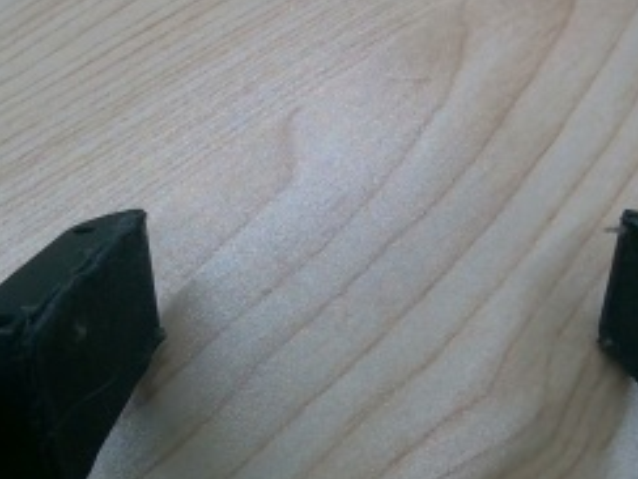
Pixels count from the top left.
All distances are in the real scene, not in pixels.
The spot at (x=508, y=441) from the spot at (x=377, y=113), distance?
roughly 71 mm
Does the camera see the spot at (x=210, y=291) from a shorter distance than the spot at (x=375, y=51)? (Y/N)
Y
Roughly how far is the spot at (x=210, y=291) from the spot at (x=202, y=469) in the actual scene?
roughly 32 mm
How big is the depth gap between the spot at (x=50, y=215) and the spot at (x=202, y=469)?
roughly 21 mm
